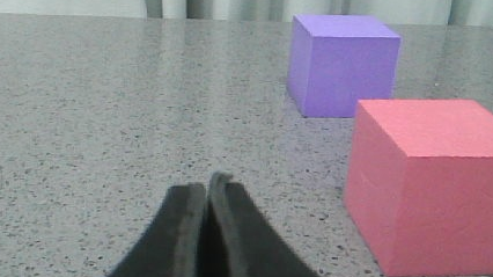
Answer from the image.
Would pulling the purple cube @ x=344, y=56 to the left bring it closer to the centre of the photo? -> Yes.
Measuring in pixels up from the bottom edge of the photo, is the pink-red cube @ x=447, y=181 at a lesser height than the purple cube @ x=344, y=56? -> Yes.
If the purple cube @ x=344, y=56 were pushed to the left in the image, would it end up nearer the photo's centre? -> Yes.
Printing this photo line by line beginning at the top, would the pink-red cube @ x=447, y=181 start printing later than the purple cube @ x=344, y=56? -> Yes.
